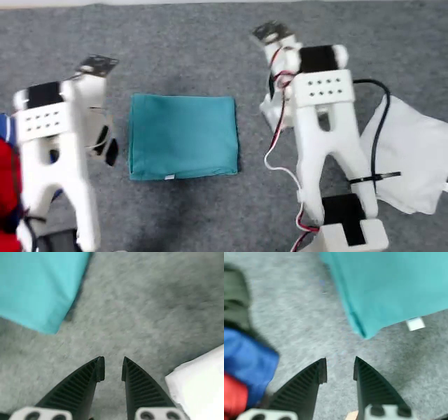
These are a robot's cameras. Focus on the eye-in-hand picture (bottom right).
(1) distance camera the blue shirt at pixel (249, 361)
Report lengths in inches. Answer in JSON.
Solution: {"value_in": 7}
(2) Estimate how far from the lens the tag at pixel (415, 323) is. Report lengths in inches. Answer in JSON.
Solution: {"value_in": 8}
